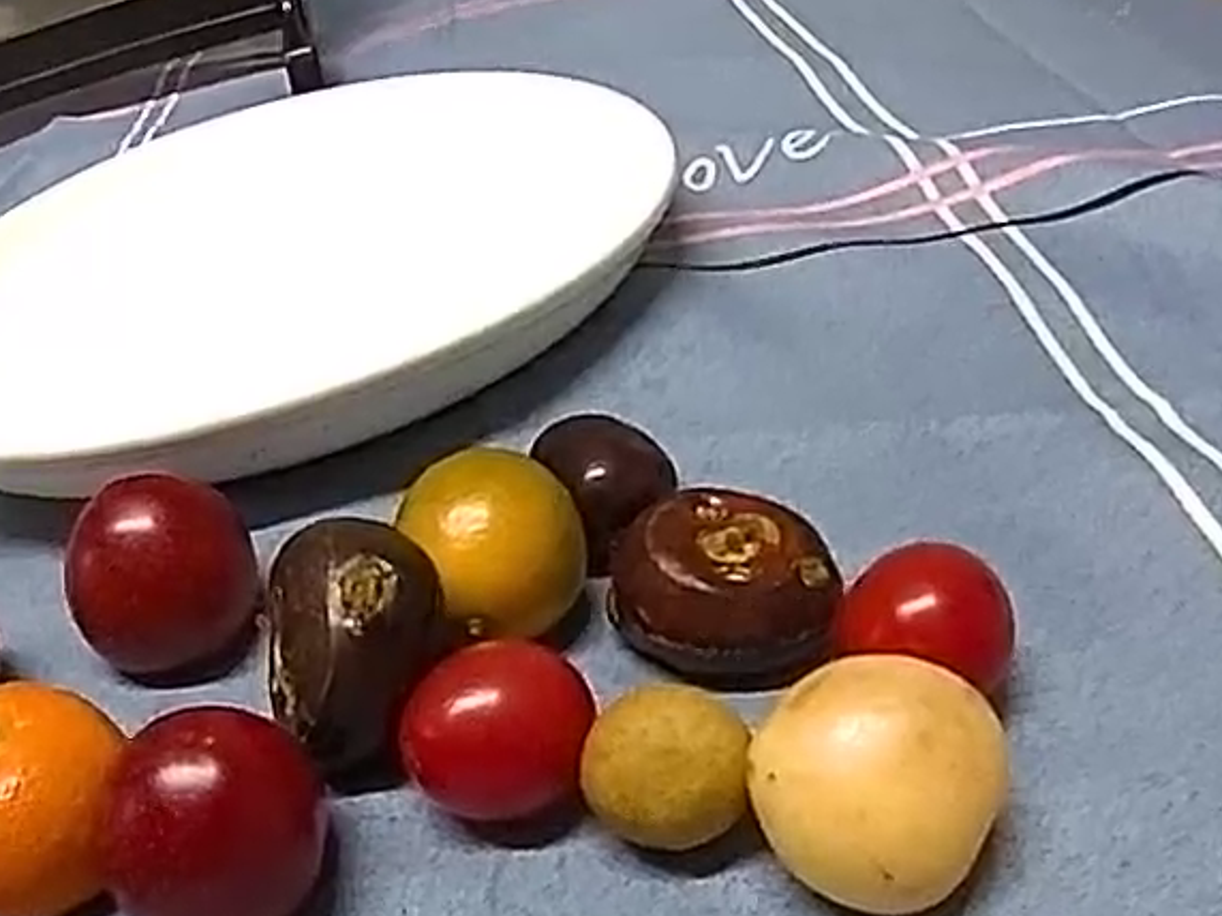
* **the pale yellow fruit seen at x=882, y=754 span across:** 3.6 centimeters
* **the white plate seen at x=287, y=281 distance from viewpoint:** 40.8 centimeters
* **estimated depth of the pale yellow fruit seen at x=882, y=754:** 17.8 centimeters
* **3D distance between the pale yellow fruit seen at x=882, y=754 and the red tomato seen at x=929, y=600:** 3.9 centimeters
